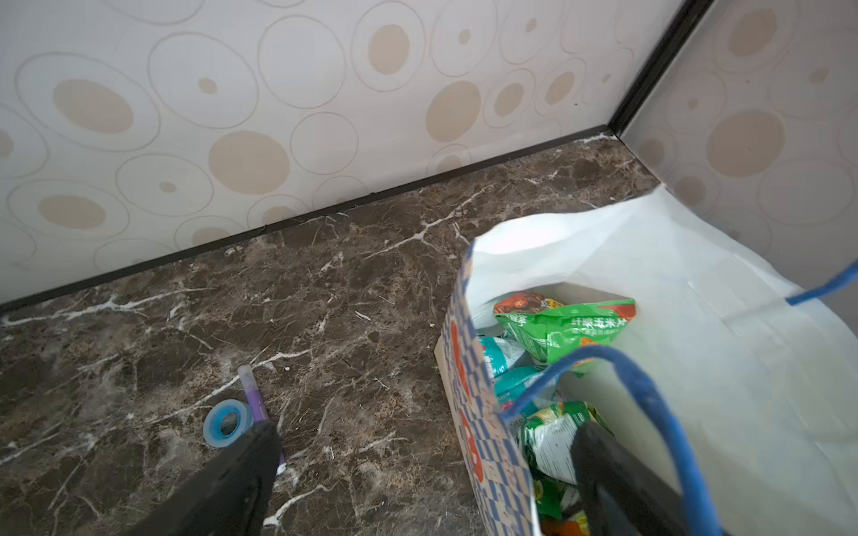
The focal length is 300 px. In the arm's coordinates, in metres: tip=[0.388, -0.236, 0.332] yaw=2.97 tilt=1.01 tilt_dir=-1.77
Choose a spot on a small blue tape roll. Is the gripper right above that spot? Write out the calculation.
Small blue tape roll: at (221, 408)
Going straight down, the gripper lands at: (410, 455)
Error right in the image ≈ -0.232 m
Error up in the image ≈ 0.048 m
Image right, in the arm's axes = (cos(yaw), sin(yaw)) = (cos(2.97), sin(2.97)) = (-0.985, 0.171)
Image up, in the arm's axes = (-sin(yaw), cos(yaw)) = (-0.171, -0.985)
Move = error right × image right + error up × image up = -0.232 × (-0.985, 0.171) + 0.048 × (-0.171, -0.985) = (0.220, -0.087) m
Goal = tip + move = (0.388, -0.236) + (0.220, -0.087) = (0.608, -0.323) m
Distance to move = √(0.220² + (-0.087)²) = 0.237 m
Lined up (within 0.02 m)? 0.237 ≥ 0.02, so no
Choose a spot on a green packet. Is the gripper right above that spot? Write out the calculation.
Green packet: at (552, 328)
Going straight down, the gripper lands at: (410, 455)
Error right in the image ≈ 0.138 m
Error up in the image ≈ 0.101 m
Image right, in the arm's axes = (cos(yaw), sin(yaw)) = (cos(2.97), sin(2.97)) = (-0.985, 0.171)
Image up, in the arm's axes = (-sin(yaw), cos(yaw)) = (-0.171, -0.985)
Move = error right × image right + error up × image up = 0.138 × (-0.985, 0.171) + 0.101 × (-0.171, -0.985) = (-0.153, -0.076) m
Goal = tip + move = (0.388, -0.236) + (-0.153, -0.076) = (0.235, -0.312) m
Distance to move = √((-0.153)² + (-0.076)²) = 0.171 m
Lined up (within 0.02 m)? 0.171 ≥ 0.02, so no
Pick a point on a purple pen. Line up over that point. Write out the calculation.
Purple pen: at (246, 373)
Going straight down, the gripper lands at: (410, 455)
Error right in the image ≈ -0.218 m
Error up in the image ≈ 0.089 m
Image right, in the arm's axes = (cos(yaw), sin(yaw)) = (cos(2.97), sin(2.97)) = (-0.985, 0.171)
Image up, in the arm's axes = (-sin(yaw), cos(yaw)) = (-0.171, -0.985)
Move = error right × image right + error up × image up = -0.218 × (-0.985, 0.171) + 0.089 × (-0.171, -0.985) = (0.200, -0.125) m
Goal = tip + move = (0.388, -0.236) + (0.200, -0.125) = (0.588, -0.361) m
Distance to move = √(0.200² + (-0.125)²) = 0.236 m
Lined up to begin with (within 0.02 m)? 0.236 ≥ 0.02, so no
